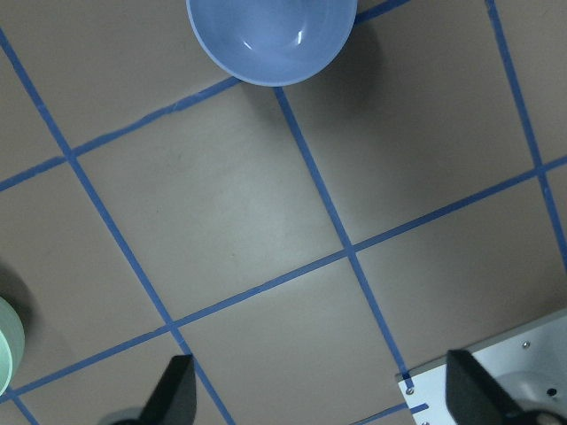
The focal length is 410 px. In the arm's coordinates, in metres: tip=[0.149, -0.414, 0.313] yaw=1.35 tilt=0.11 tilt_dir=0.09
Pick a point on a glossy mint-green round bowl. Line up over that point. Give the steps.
Glossy mint-green round bowl: at (11, 323)
Where the gripper would land: (288, 202)
Offset right in the image ≈ -0.312 m
Offset up in the image ≈ -0.119 m
Image right, in the arm's axes = (cos(yaw), sin(yaw)) = (cos(1.35), sin(1.35)) = (0.219, 0.976)
Image up, in the arm's axes = (-sin(yaw), cos(yaw)) = (-0.976, 0.219)
Move = offset right × image right + offset up × image up = -0.312 × (0.219, 0.976) + (-0.119) × (-0.976, 0.219) = (0.048, -0.331) m
New position = tip + move = (0.149, -0.414) + (0.048, -0.331) = (0.197, -0.745) m
Length of the move = √(0.048² + (-0.331)²) = 0.334 m
Lined up before the move (within 0.02 m)? 0.334 ≥ 0.02, so no
